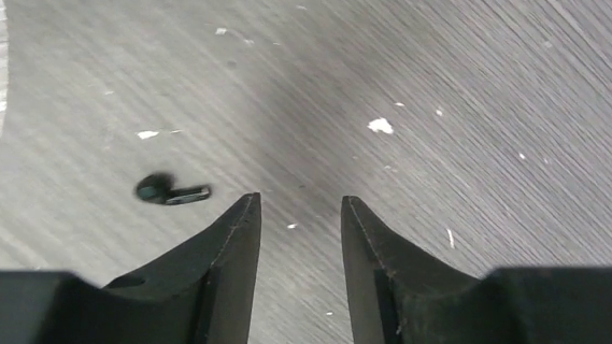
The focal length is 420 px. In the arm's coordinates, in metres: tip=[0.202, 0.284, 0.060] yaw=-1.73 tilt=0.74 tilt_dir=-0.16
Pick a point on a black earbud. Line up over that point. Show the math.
Black earbud: pixel (155, 188)
Where the gripper would land: (301, 177)
Error right in the image ≈ -0.068 m
Error up in the image ≈ -0.005 m
Image right, in the arm's axes = (cos(yaw), sin(yaw)) = (cos(-1.73), sin(-1.73)) = (-0.159, -0.987)
Image up, in the arm's axes = (-sin(yaw), cos(yaw)) = (0.987, -0.159)
Move = error right * image right + error up * image up = -0.068 * (-0.159, -0.987) + (-0.005) * (0.987, -0.159) = (0.006, 0.068) m
Goal = tip + move = (0.202, 0.284) + (0.006, 0.068) = (0.208, 0.352) m
Length of the move = sqrt(0.006^2 + 0.068^2) = 0.068 m
Already lined up (within 0.02 m)? 0.068 >= 0.02, so no
